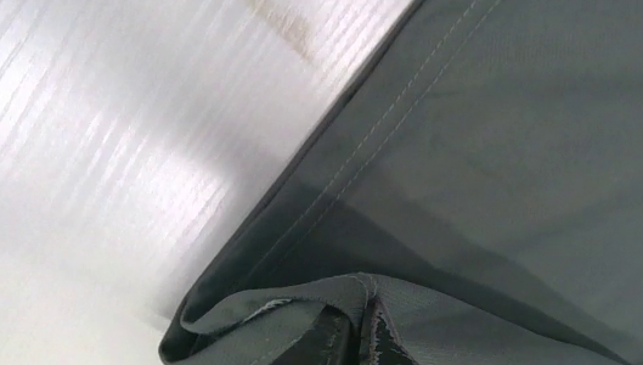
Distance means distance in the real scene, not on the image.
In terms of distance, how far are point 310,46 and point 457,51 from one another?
4.8 centimetres

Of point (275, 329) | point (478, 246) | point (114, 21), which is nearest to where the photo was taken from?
point (114, 21)

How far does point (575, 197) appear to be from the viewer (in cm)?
20.1

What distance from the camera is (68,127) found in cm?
16.3

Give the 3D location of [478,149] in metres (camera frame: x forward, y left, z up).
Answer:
(0.186, -0.057, 0.012)

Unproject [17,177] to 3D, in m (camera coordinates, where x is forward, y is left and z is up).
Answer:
(0.166, 0.089, 0.001)

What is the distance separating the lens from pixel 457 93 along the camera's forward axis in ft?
0.575

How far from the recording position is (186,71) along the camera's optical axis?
16.0 centimetres

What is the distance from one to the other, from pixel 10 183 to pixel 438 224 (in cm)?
14.0

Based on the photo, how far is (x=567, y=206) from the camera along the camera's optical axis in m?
0.203

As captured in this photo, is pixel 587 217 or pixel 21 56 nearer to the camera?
pixel 21 56

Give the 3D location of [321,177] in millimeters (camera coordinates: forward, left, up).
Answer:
(181, -1, 2)

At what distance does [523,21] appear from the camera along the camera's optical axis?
16.8cm

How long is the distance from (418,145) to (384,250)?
0.141 feet

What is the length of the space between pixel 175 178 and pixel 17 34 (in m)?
0.055

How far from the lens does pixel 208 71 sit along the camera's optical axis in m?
0.161

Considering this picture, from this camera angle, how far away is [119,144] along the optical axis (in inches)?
6.56

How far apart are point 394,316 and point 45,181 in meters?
0.124

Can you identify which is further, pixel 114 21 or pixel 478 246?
pixel 478 246

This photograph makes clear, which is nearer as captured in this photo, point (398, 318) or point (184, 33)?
point (184, 33)

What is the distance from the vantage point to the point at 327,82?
6.60 inches

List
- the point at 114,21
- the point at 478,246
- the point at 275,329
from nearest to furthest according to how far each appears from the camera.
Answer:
the point at 114,21, the point at 275,329, the point at 478,246

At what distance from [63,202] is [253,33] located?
79 millimetres
